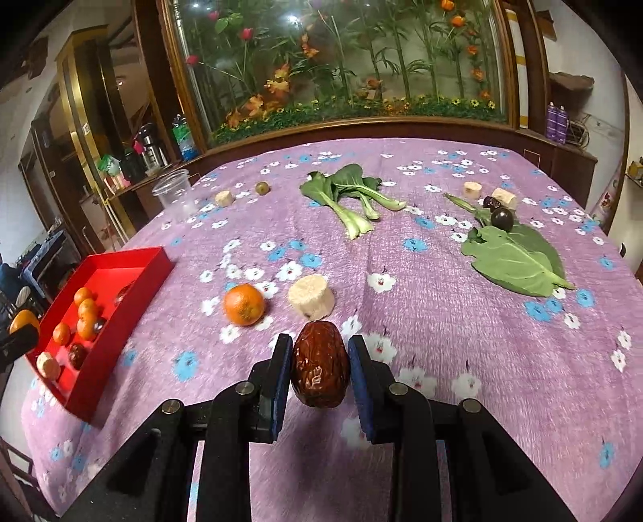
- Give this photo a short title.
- Robot gripper holding a wrinkled brown fruit
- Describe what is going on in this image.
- A black two-fingered gripper holds a wrinkled, reddish-brown fruit above a surface covered with a floral purple cloth. Leafy greens, an orange fruit, pale cut chunks and a few dark round fruits are spread out, and a red tray on the left holds more small fruit. Behind them is a curved wood-framed panel showing plants and flowers.
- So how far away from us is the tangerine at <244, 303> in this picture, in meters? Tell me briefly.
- I'd say 0.181 m.
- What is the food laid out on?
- It is laid out on a purple cloth patterned with white and blue flowers.
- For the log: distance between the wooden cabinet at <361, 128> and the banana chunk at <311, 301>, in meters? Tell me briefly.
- Best guess: 1.164 m.
